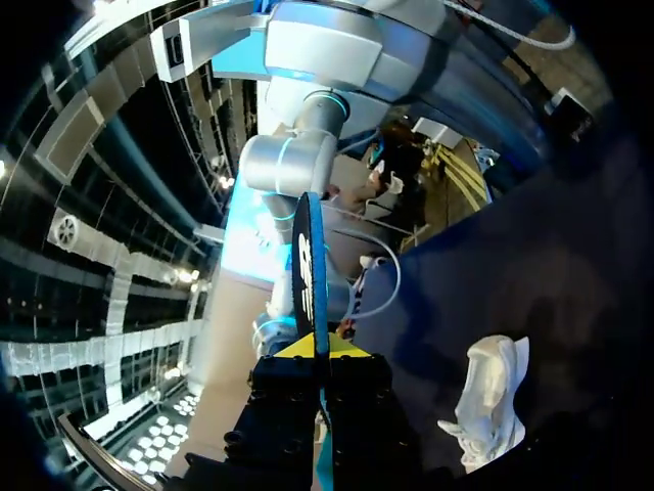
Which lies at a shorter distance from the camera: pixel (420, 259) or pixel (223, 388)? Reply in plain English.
Between pixel (420, 259) and pixel (223, 388), the one more in the foreground is pixel (420, 259).
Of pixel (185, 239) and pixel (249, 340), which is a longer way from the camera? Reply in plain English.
Comparing pixel (185, 239) with pixel (249, 340), the object at greater depth is pixel (185, 239).
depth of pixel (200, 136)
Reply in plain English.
Relative to the camera, pixel (200, 136) sits at a depth of 5.94 metres.
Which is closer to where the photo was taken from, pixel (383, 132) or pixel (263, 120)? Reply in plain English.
Of the two, pixel (383, 132) and pixel (263, 120), the one nearest the camera is pixel (383, 132).
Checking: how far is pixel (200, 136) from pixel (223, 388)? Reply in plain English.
The estimated distance from pixel (223, 388) to pixel (200, 136) is 7.60 metres.
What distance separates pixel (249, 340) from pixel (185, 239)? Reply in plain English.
The Euclidean distance from pixel (249, 340) to pixel (185, 239) measures 6.99 metres.
